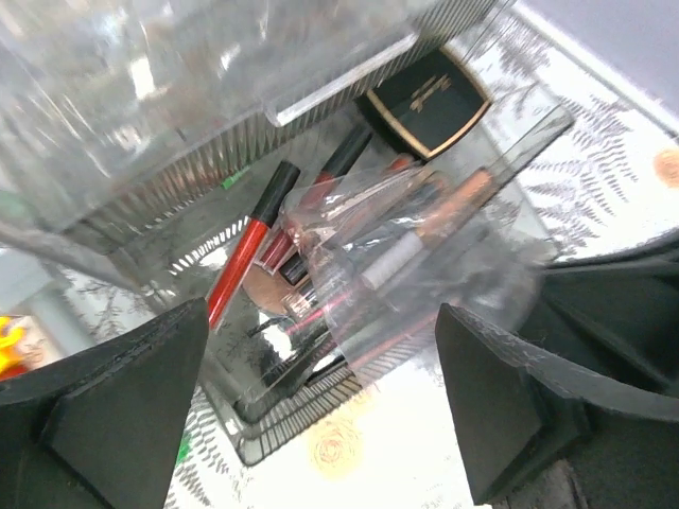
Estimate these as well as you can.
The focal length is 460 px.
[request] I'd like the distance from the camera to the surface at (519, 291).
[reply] approximately 19.0cm
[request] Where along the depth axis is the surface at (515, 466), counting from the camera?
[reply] approximately 9.0cm
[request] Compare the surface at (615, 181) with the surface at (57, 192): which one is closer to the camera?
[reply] the surface at (57, 192)
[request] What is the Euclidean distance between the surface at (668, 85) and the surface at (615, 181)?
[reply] approximately 13.5cm
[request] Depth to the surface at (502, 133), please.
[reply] approximately 37.0cm
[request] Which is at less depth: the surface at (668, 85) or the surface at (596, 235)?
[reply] the surface at (596, 235)
